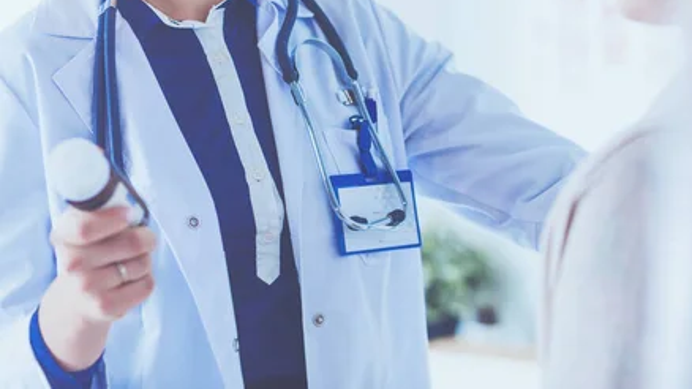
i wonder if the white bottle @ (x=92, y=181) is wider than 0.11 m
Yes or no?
no

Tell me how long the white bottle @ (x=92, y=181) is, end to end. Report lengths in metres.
About 0.10 m.

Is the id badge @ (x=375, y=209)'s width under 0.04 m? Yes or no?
no

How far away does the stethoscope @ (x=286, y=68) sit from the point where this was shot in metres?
About 1.64 m from the camera.

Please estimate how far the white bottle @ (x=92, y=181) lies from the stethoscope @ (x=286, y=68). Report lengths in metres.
0.35 m or so.

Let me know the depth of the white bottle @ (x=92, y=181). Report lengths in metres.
It's about 1.33 m away.

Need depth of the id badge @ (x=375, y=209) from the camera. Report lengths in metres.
Estimated at 1.63 m.

